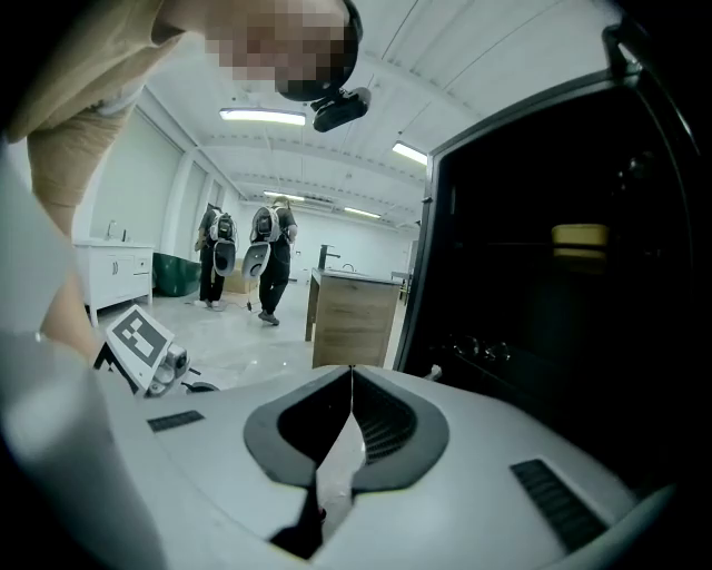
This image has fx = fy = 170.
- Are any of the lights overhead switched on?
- Yes, several of the overhead lights are on.
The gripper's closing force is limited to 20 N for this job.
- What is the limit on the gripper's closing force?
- 20 N
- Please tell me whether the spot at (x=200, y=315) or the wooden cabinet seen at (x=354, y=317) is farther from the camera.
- The spot at (x=200, y=315), it's more distant.
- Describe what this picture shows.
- A fisheye view past a gripper shows a bright white room with sinks and cabinets, a dark open compartment on the right, someone leaning in close, and two people wearing backpacks in the background.
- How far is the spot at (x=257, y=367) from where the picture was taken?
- The spot at (x=257, y=367) sits about 1.13 m away.
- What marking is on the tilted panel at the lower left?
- A black and white square marker pattern
